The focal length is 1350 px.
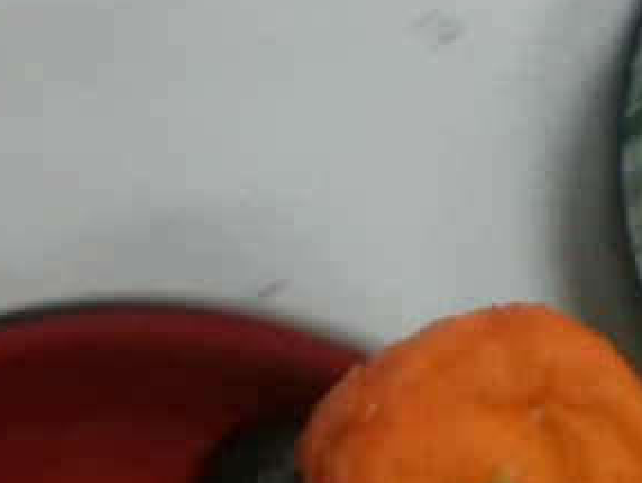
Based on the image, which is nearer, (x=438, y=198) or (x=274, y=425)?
(x=274, y=425)

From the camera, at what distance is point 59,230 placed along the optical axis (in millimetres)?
328

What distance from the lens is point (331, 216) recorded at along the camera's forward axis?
0.325 meters

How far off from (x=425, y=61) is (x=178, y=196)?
0.069 meters

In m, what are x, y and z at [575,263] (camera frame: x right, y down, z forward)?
(0.059, 0.005, 0.317)

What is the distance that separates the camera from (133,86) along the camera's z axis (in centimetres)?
33.9

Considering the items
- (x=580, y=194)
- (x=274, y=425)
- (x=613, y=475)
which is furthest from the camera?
(x=580, y=194)

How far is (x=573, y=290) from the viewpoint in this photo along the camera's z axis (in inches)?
12.40

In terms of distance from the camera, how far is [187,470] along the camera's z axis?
11.75 inches

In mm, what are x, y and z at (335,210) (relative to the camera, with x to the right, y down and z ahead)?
(3, -8, 326)

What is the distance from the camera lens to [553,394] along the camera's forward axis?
0.521ft

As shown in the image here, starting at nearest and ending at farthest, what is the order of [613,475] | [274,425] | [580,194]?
[613,475] → [274,425] → [580,194]

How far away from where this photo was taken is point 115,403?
0.973ft

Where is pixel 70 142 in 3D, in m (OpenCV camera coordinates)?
(-0.062, -0.025, 0.335)

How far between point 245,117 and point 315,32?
1.11 inches

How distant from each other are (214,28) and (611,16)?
0.097m

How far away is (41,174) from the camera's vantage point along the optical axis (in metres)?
0.333

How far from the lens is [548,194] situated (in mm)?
324

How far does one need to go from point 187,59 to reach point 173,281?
0.191ft

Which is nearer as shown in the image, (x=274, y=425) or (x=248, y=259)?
(x=274, y=425)

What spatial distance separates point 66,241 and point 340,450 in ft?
0.600

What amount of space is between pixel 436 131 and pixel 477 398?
0.179 m

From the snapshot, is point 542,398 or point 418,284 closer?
point 542,398
